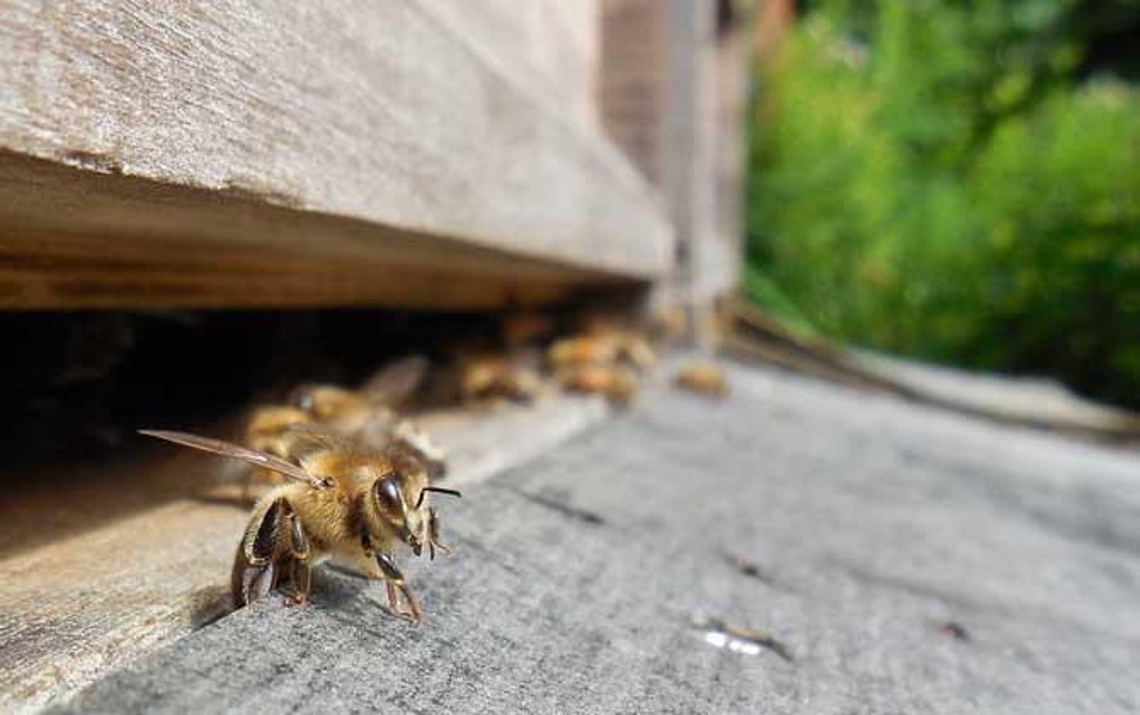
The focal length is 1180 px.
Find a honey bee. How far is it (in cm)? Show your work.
Position in the image: (330, 514)
Endpoints: (143, 433), (436, 525)
Size in the image = √((436 − 143)² + (525 − 433)²) = 307 px
True size ≈ 1.3 cm
Depth = focal length × true size / size in the image = 1180 × 1.3 / 307 = 5.0 cm
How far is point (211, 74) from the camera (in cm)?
4.1
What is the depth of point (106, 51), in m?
0.037
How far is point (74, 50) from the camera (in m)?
0.036
